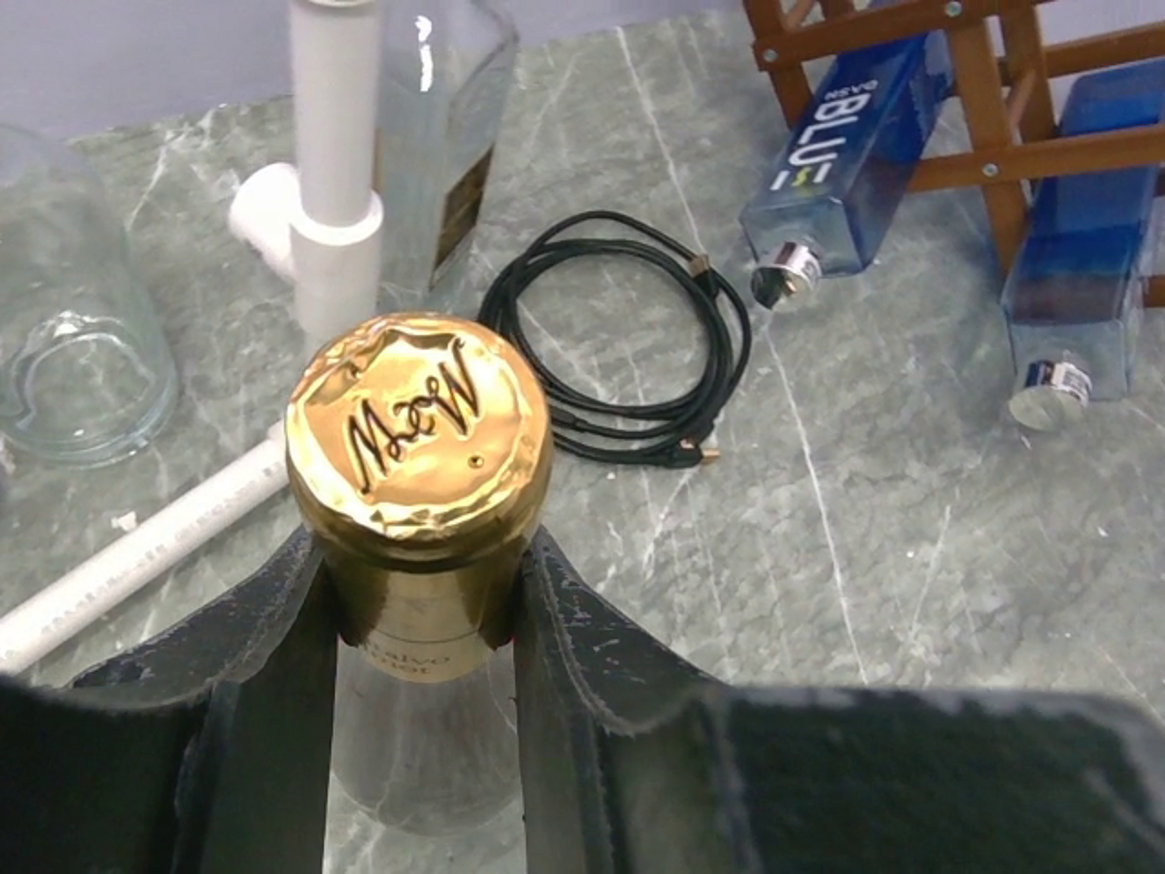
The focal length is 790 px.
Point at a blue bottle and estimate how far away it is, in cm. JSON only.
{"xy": [818, 213], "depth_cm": 42.8}
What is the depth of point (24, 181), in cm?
28.9
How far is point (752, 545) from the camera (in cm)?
43.9
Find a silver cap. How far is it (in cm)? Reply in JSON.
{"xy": [787, 277], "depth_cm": 42.2}
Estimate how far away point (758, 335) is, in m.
0.51
